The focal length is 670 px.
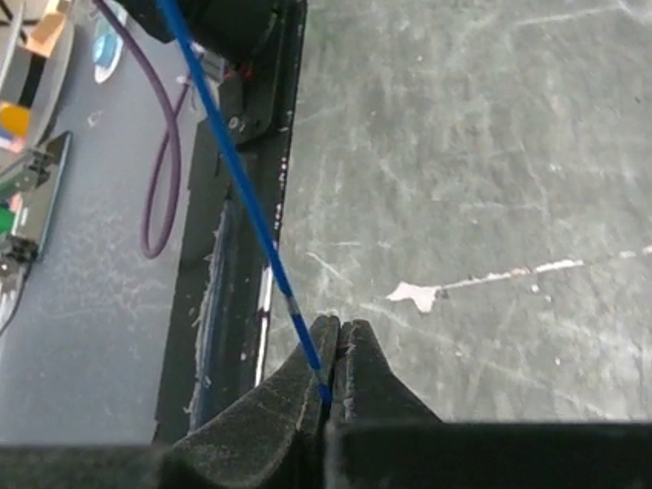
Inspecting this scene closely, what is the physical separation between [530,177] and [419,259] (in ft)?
0.25

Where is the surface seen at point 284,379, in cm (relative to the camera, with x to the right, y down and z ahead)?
(-0.6, 2.1, 10.5)

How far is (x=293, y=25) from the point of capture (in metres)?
0.53

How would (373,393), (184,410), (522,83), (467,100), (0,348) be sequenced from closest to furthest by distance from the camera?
(373,393) < (522,83) < (467,100) < (184,410) < (0,348)

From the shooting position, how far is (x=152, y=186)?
623 mm

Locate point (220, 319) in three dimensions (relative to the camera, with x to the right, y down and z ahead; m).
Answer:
(-0.075, 0.054, 0.480)

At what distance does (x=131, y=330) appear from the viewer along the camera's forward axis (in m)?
0.57

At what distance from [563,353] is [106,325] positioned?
446 millimetres

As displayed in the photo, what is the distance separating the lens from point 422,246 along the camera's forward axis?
0.36m

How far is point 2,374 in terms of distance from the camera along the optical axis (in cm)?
76.9

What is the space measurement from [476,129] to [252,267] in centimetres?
19.2

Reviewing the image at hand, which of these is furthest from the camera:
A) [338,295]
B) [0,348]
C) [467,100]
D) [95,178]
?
[0,348]

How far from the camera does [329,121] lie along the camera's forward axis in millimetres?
458

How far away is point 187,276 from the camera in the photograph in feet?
1.72

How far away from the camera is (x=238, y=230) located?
1.626 ft

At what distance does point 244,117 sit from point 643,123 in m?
0.32

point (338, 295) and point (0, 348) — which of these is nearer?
point (338, 295)

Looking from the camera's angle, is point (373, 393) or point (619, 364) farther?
point (619, 364)

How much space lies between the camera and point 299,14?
1.727ft

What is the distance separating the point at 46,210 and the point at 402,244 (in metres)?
0.59

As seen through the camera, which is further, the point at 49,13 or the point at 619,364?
the point at 49,13

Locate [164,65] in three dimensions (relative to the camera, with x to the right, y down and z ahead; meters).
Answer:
(-0.162, -0.181, 0.686)

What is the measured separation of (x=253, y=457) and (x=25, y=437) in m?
0.69
